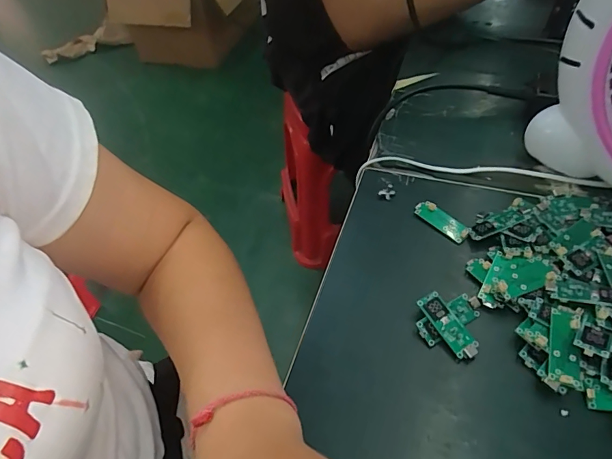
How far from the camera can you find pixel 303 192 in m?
1.12

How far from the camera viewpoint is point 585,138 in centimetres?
35.6

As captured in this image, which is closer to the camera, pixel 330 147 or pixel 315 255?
pixel 330 147

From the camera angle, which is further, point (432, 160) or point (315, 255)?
point (315, 255)

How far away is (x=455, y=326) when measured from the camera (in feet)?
0.97

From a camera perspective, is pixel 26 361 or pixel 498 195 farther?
pixel 498 195

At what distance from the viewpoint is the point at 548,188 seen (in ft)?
1.23

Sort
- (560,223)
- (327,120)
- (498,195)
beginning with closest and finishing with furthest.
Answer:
(560,223) → (498,195) → (327,120)

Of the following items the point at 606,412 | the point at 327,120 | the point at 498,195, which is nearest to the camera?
the point at 606,412

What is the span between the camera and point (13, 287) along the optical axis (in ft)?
0.56

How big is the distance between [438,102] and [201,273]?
0.33m

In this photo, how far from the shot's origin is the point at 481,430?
261mm

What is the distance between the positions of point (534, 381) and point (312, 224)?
34.80 inches

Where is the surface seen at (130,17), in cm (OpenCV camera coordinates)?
(-71.0, -85.6, 169.0)

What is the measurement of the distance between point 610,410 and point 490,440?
0.249 feet

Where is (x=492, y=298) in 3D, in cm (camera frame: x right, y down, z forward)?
(13.7, 5.1, 30.9)

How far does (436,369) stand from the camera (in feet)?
0.94

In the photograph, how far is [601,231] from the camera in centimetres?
32.7

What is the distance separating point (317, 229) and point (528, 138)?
77.3 cm

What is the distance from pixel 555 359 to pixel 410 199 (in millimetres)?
171

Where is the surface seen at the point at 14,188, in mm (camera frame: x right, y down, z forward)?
(-139, -20, 200)

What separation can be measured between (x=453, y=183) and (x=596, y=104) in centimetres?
12.4

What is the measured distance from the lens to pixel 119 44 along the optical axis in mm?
1909
